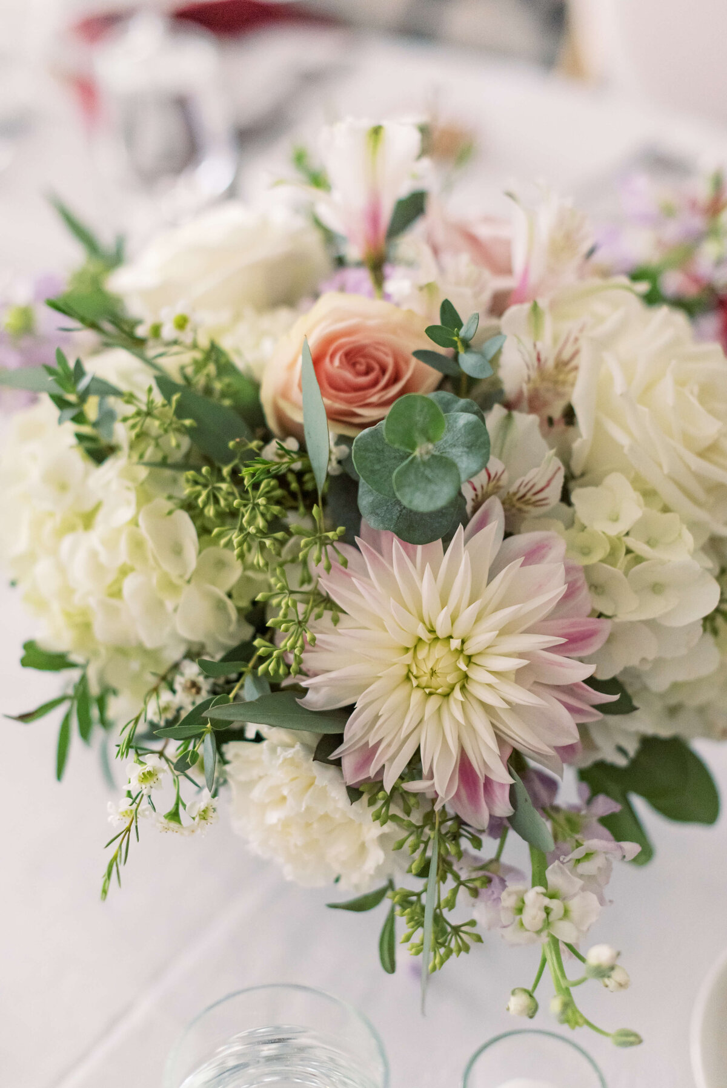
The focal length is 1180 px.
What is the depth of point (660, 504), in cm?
43.1
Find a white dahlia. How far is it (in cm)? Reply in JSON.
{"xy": [457, 657], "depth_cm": 39.9}
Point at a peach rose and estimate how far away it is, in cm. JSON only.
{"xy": [347, 364], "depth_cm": 43.2}
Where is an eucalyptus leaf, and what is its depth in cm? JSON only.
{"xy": [430, 917], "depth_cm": 38.8}
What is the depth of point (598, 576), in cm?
42.5
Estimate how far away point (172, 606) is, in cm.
45.8
